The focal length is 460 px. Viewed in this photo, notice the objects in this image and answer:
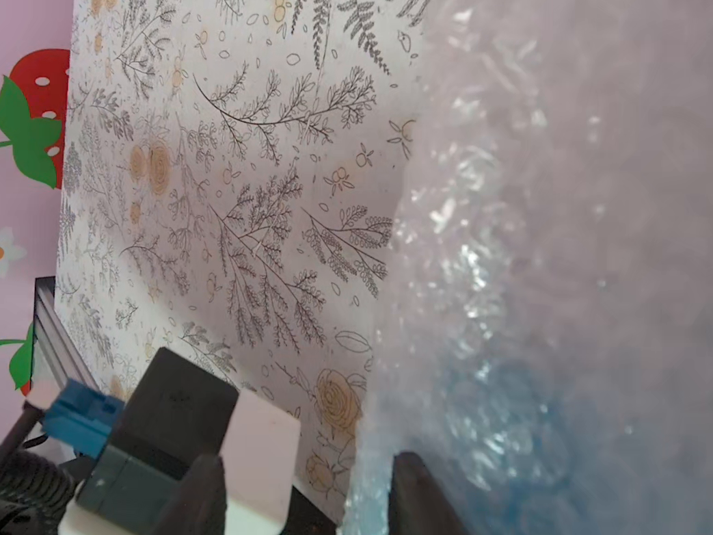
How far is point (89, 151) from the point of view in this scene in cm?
43.6

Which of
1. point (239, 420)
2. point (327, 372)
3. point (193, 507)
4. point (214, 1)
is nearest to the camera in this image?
point (193, 507)

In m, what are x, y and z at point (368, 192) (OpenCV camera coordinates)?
(0.004, -0.031, 0.203)

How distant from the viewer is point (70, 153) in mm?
480

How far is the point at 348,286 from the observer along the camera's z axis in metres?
0.216

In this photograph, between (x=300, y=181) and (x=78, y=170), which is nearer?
(x=300, y=181)

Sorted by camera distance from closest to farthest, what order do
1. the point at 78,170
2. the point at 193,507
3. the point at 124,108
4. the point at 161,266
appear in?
the point at 193,507 < the point at 161,266 < the point at 124,108 < the point at 78,170

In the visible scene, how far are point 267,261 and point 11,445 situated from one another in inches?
6.40

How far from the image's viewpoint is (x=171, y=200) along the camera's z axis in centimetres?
32.4

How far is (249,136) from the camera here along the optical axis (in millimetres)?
256

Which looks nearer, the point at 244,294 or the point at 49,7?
the point at 244,294

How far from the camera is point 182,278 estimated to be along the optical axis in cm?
32.2

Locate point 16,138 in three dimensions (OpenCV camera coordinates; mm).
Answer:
(-421, -148, 512)

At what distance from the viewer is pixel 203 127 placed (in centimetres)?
28.9

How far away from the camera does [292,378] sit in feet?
0.814

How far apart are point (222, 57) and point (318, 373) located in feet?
0.608

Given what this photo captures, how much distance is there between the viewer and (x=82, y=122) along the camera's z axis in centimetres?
44.7

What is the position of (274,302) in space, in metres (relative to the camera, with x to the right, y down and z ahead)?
(-0.047, 0.017, 0.253)

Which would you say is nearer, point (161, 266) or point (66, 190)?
point (161, 266)

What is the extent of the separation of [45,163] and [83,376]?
10.47 inches

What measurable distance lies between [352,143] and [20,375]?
0.675 meters

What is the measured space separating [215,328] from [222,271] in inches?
1.45

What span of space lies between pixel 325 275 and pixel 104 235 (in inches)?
11.99
